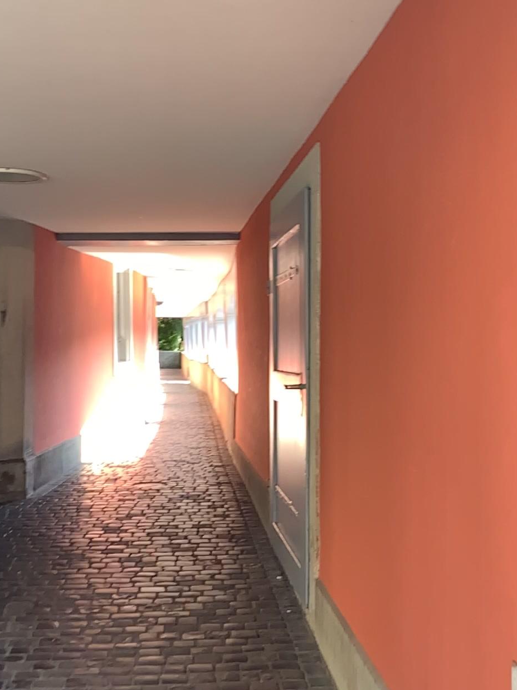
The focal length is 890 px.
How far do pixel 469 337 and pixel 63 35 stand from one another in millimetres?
1506

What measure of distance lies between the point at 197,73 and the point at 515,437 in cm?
186

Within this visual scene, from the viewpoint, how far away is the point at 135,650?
349 cm

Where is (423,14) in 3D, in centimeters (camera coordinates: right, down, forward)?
(40, -81, 221)

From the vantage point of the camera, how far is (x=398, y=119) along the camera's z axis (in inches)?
96.7

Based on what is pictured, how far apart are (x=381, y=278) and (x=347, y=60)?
2.41 ft

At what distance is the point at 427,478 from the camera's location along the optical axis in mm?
2209

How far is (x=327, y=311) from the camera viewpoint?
3388 millimetres

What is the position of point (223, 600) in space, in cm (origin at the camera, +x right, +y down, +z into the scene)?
(-17, 119, 413)

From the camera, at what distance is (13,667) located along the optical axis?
3.31 m

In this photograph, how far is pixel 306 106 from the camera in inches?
135

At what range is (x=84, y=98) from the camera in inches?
129

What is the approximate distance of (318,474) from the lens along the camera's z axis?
361cm

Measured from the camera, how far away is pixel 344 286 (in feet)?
10.4

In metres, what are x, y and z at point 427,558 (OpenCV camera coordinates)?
(0.42, 0.53, 2.20)
